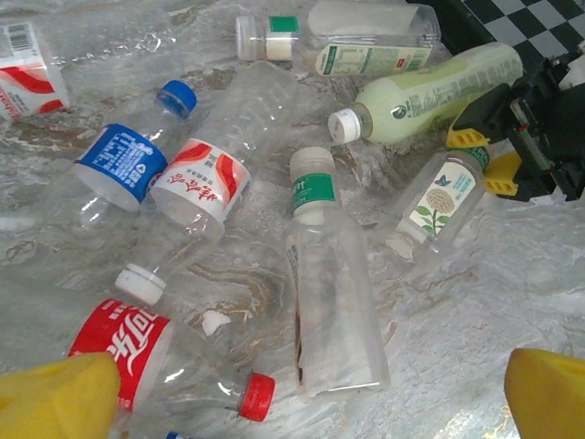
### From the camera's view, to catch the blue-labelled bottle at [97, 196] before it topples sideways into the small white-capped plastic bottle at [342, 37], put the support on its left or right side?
right

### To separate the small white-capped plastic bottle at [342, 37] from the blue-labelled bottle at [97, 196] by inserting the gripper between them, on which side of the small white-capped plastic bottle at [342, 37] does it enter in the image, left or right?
left

